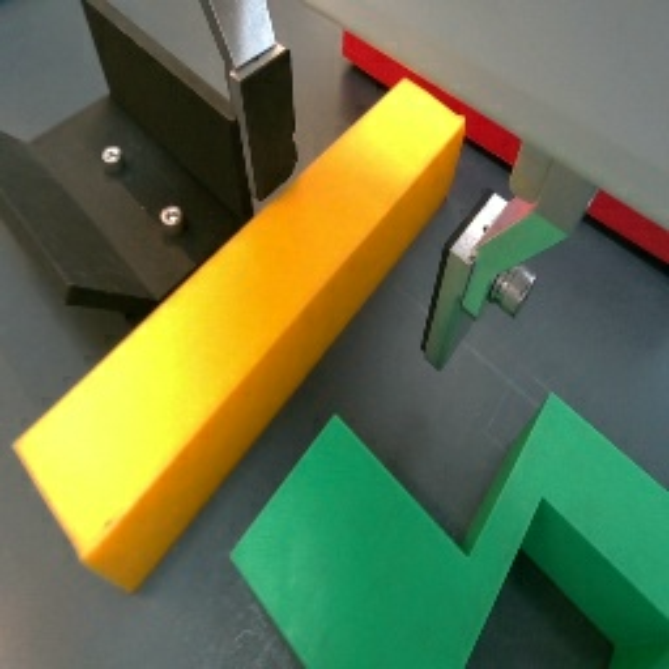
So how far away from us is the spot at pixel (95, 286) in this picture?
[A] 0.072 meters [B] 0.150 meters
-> [B]
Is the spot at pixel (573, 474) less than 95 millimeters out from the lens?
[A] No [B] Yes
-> [A]
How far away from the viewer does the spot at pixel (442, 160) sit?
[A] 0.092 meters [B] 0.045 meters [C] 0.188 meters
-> [C]
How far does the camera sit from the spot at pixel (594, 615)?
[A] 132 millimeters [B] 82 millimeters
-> [A]
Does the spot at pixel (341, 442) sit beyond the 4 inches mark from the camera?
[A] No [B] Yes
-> [B]
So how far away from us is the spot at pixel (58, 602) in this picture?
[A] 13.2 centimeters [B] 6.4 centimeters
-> [A]
